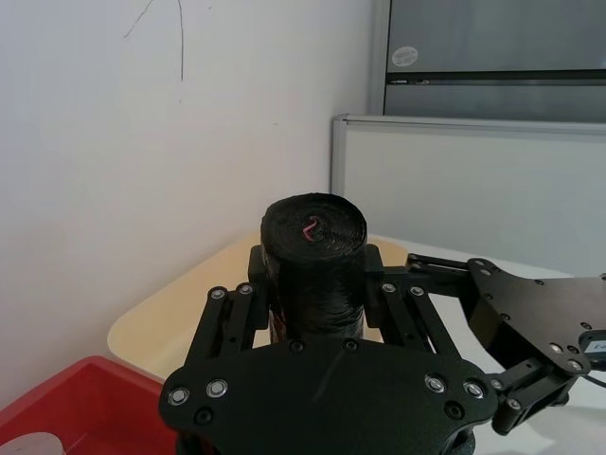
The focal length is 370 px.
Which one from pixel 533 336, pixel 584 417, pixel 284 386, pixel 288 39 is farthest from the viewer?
pixel 288 39

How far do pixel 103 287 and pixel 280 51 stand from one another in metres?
0.410

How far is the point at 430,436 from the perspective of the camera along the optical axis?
90 millimetres

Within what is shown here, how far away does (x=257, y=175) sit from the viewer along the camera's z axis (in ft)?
1.941

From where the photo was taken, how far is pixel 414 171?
0.763m

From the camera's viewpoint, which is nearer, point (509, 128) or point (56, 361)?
point (56, 361)

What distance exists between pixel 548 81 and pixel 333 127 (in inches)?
18.28

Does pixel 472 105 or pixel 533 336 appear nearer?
pixel 533 336

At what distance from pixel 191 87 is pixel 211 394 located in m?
0.400

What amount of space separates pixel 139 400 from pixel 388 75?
0.845m

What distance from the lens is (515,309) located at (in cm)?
19.3

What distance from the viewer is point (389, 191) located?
79.4 cm

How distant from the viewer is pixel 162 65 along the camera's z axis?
387mm

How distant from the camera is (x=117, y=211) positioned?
391 millimetres

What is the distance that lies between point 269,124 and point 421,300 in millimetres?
485

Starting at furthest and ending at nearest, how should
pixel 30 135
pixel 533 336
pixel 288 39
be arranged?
pixel 288 39 → pixel 30 135 → pixel 533 336

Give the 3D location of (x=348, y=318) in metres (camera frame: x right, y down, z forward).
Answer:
(0.020, 0.038, 0.156)

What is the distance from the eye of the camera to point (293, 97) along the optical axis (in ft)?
2.039

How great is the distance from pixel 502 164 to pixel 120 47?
2.145ft

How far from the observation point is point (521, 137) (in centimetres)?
66.7

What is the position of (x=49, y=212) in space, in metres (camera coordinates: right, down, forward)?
(-0.226, -0.014, 0.330)

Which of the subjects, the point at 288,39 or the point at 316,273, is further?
the point at 288,39

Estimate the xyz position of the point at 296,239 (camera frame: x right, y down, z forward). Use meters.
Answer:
(-0.002, 0.004, 0.151)
